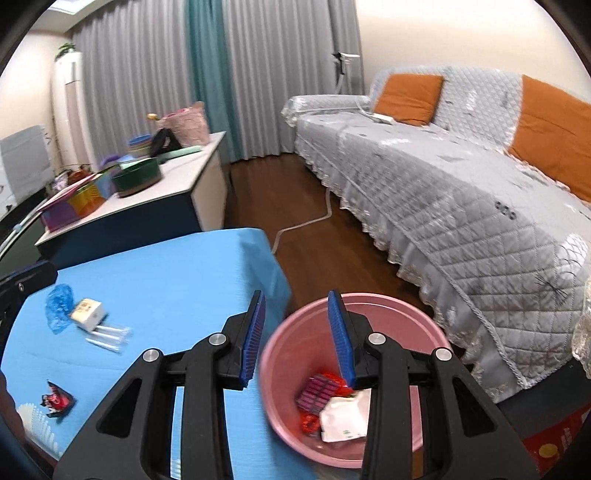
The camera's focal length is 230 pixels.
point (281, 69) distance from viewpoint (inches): 67
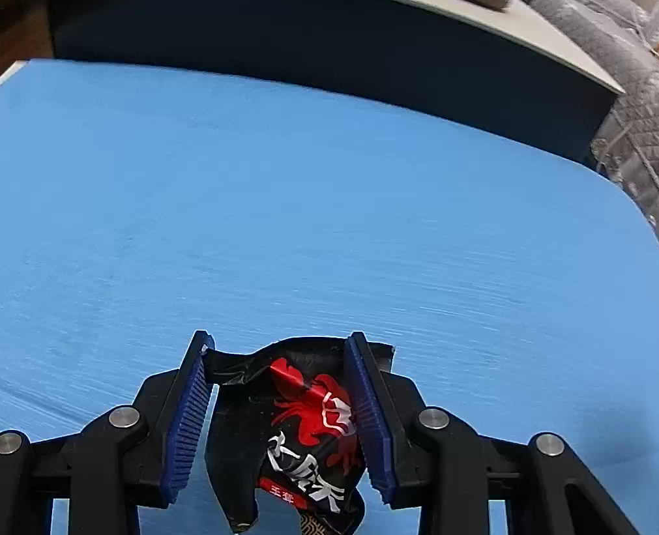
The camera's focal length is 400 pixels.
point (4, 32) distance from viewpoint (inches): 38
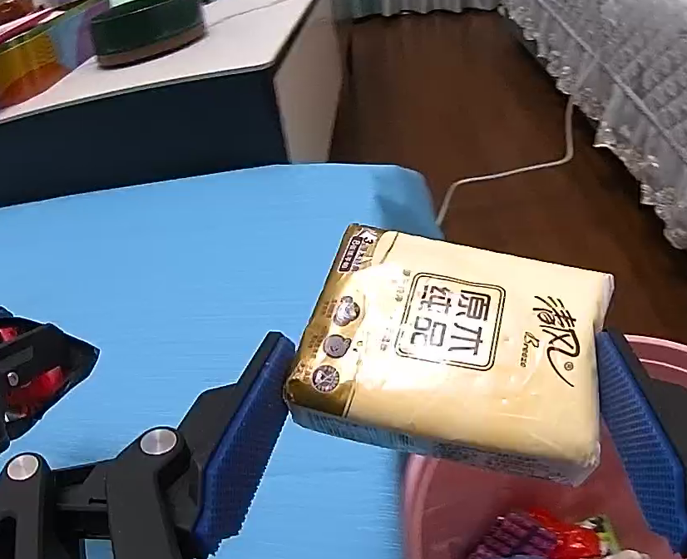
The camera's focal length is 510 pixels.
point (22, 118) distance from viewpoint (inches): 18
